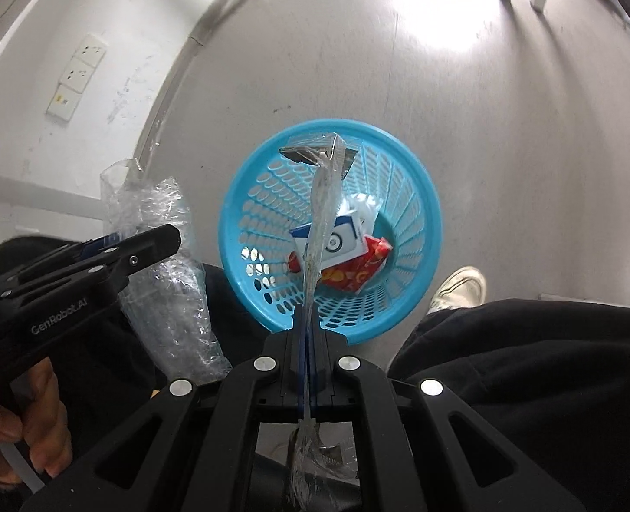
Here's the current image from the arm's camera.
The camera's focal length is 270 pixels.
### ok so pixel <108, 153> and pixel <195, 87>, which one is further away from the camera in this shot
pixel <195, 87>

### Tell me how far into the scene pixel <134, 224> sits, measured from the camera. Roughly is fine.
around 129 millimeters

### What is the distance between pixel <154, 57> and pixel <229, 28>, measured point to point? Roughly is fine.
around 303 millimeters

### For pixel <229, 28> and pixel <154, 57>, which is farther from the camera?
pixel <229, 28>

